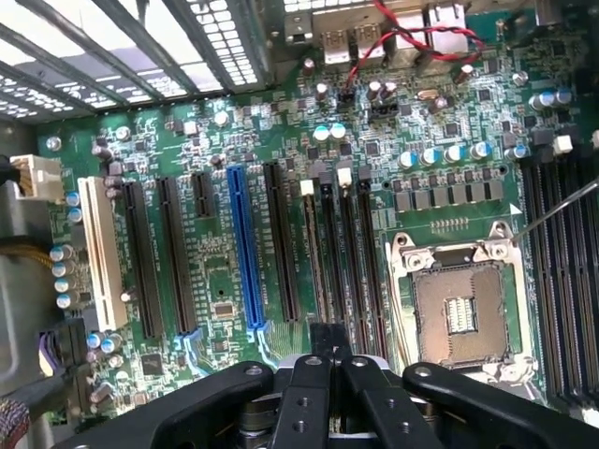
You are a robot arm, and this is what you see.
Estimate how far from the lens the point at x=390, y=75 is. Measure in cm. 20.8 cm.
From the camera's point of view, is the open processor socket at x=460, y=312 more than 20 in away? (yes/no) No.
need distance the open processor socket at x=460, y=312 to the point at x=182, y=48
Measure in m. 0.196 m.
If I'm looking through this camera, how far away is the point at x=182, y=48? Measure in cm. 15.5 cm.
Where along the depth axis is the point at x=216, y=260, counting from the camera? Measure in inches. 8.5 in.
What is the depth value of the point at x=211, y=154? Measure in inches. 8.4 in.
